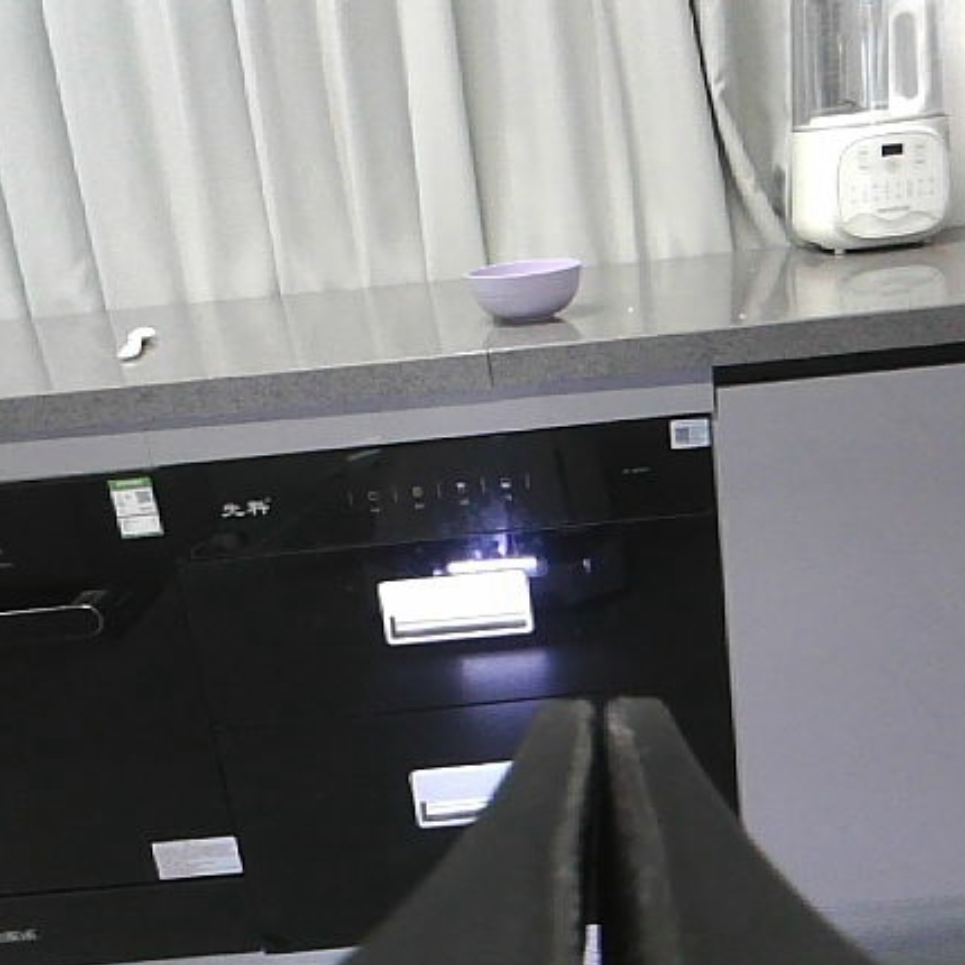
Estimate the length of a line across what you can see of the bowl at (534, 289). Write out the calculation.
Physical span: about 11.4 cm
Edge pixels: (472, 289), (575, 289)
Apparent span = 575 - 472 = 103 px
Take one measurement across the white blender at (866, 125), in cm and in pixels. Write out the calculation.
Physical span: about 20.1 cm
Edge pixels: (793, 125), (945, 125)
Apparent span = 945 - 793 = 152 px
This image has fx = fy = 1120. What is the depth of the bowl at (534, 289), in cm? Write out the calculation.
Depth = focal length * physical span / apparent span = 1120 * 11.4 / 103 = 124.0 cm
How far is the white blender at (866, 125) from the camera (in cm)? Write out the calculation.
Depth = focal length * physical span / apparent span = 1120 * 20.1 / 152 = 148.1 cm
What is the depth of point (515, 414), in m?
1.156
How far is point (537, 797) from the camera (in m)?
0.094
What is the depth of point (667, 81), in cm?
164.7
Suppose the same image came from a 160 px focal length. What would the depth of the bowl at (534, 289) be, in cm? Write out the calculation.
Depth = focal length * physical span / apparent span = 160 * 11.4 / 103 = 17.7 cm
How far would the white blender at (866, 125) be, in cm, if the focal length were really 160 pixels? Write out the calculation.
Depth = focal length * physical span / apparent span = 160 * 20.1 / 152 = 21.2 cm
